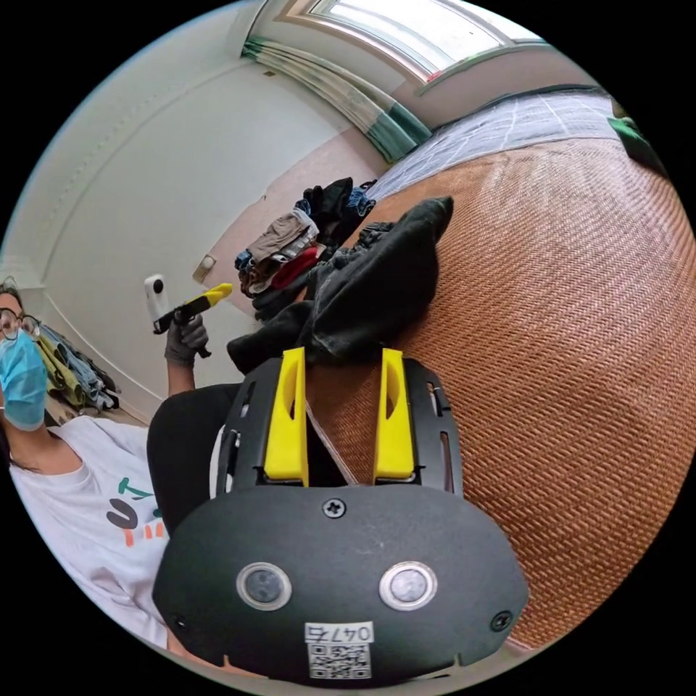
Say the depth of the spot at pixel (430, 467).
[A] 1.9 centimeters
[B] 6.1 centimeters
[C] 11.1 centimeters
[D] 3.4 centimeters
[B] 6.1 centimeters
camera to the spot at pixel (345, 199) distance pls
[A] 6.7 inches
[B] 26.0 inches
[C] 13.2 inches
[B] 26.0 inches
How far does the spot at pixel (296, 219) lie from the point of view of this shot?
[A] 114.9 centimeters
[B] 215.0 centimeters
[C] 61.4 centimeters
[C] 61.4 centimeters
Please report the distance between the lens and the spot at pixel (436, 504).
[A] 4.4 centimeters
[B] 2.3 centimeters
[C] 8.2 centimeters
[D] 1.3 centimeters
[A] 4.4 centimeters
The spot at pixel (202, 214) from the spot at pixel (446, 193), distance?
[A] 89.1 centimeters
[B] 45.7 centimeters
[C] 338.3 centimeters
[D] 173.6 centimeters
[D] 173.6 centimeters
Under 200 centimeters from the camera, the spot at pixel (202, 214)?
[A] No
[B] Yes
[B] Yes
